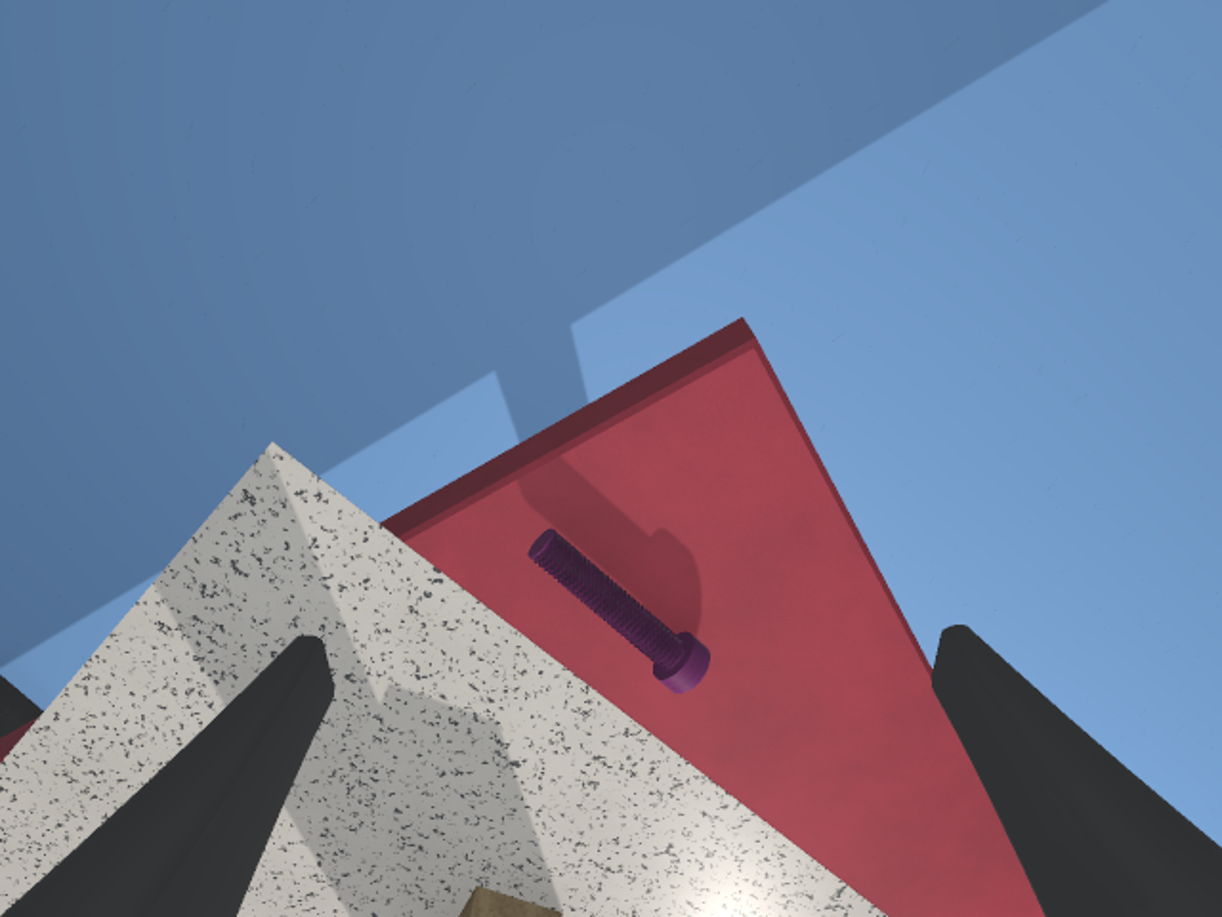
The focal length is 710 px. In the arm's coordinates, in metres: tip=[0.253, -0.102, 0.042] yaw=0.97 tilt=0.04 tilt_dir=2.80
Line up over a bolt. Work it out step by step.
Bolt: at (625, 614)
Spot straight below the gripper: (628, 438)
Error right in the image ≈ -0.002 m
Error up in the image ≈ -0.054 m
Image right, in the arm's axes = (cos(yaw), sin(yaw)) = (cos(0.97), sin(0.97)) = (0.565, 0.825)
Image up, in the arm's axes = (-sin(yaw), cos(yaw)) = (-0.825, 0.565)
Move = error right × image right + error up × image up = -0.002 × (0.565, 0.825) + (-0.054) × (-0.825, 0.565) = (0.043, -0.032) m
New position = tip + move = (0.253, -0.102) + (0.043, -0.032) = (0.296, -0.134) m
Distance to move = √(0.043² + (-0.032)²) = 0.054 m
Already lined up (within 0.02 m)? 0.054 ≥ 0.02, so no
